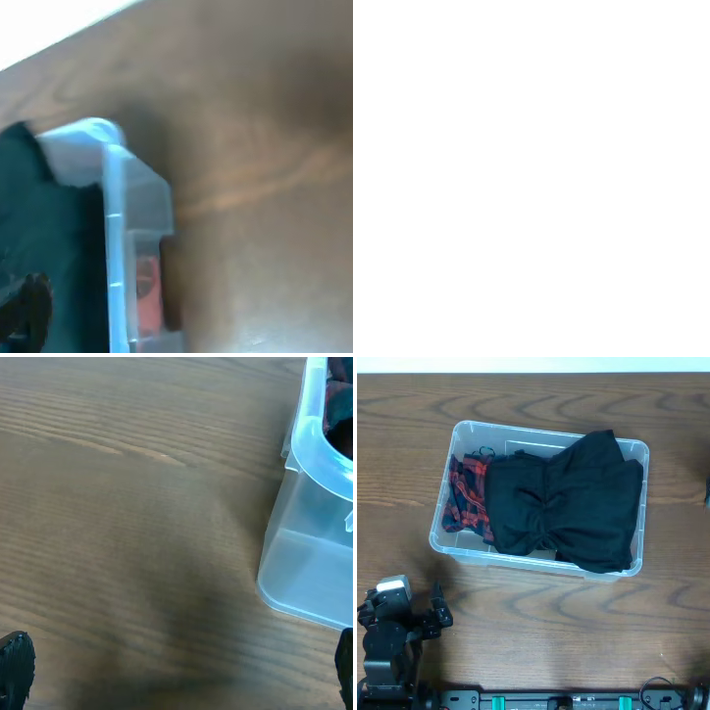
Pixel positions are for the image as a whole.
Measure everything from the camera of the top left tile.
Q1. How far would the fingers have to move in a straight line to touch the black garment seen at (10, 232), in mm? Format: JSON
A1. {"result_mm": 247}

